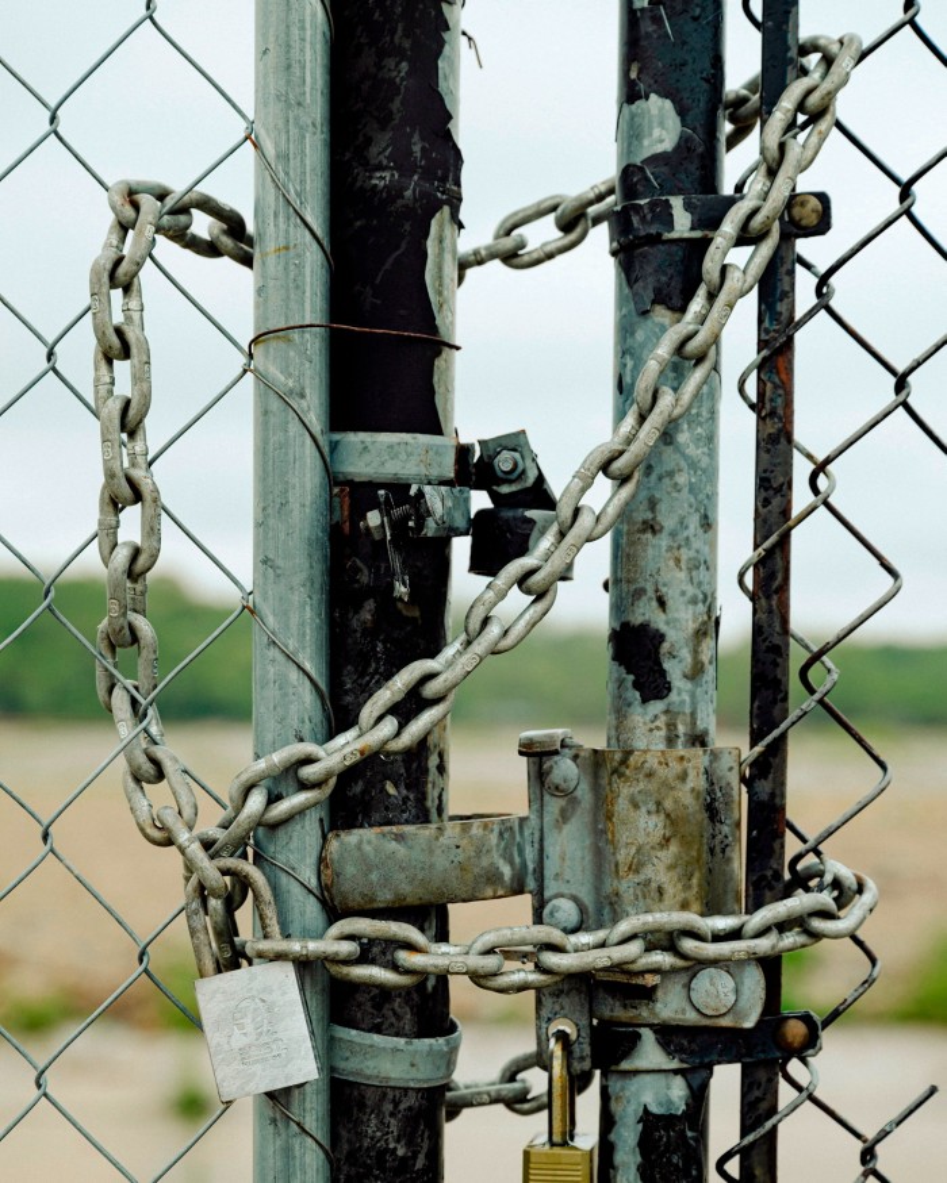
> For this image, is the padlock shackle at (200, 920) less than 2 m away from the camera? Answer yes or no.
Yes
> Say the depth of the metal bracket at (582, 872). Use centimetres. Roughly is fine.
~96 cm
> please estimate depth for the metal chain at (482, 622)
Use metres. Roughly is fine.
~0.92 m
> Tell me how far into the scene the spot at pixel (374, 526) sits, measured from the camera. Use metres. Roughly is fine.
~0.94 m
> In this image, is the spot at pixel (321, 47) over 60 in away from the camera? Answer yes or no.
No
